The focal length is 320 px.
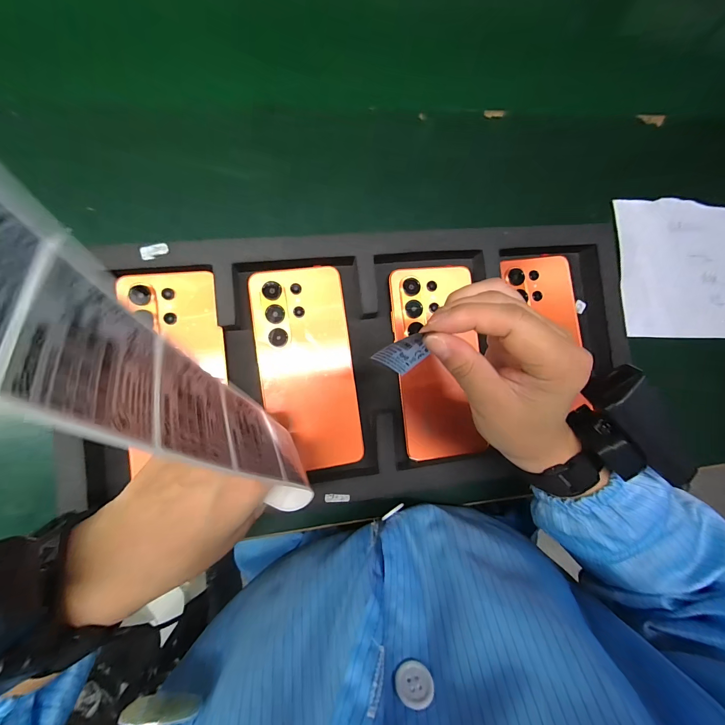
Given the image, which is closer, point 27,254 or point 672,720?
point 27,254

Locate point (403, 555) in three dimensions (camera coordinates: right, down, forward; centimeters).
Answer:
(2.8, 13.0, 21.6)

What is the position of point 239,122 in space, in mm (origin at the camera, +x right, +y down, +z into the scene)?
(-116, -227, 302)

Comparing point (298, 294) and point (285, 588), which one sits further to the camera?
point (298, 294)

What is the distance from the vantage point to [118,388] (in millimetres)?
79

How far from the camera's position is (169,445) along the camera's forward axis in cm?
8.8

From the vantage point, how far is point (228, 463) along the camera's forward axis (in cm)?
11.4

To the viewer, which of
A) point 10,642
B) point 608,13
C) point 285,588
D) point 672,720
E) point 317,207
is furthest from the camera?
point 608,13

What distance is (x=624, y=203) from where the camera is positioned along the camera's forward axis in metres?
0.34

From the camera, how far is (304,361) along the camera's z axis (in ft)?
0.90

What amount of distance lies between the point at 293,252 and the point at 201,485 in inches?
7.42

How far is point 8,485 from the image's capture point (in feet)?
0.83

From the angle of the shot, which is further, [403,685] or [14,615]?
[403,685]

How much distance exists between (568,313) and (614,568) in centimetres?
20.9

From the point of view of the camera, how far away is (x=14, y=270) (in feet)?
0.20

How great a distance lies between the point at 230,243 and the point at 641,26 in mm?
1619

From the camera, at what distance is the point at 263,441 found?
148 mm

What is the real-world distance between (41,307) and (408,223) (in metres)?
0.30

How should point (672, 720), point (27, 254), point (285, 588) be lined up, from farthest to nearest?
1. point (285, 588)
2. point (672, 720)
3. point (27, 254)

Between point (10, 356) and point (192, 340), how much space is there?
220mm

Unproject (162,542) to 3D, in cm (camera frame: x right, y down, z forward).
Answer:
(-9.8, 8.9, 15.8)

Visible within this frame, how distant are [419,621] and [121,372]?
21.3 centimetres

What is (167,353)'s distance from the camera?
4.12 inches
